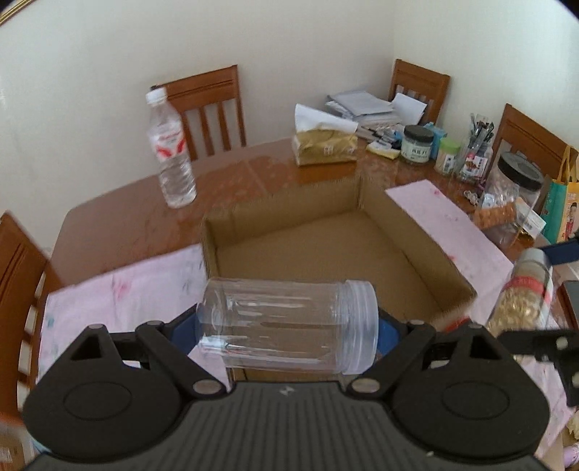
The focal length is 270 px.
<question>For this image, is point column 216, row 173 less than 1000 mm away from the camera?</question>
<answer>yep</answer>
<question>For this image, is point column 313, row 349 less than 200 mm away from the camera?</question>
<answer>yep</answer>
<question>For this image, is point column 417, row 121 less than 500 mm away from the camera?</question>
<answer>nope</answer>
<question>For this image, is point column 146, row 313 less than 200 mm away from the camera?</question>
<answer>nope</answer>
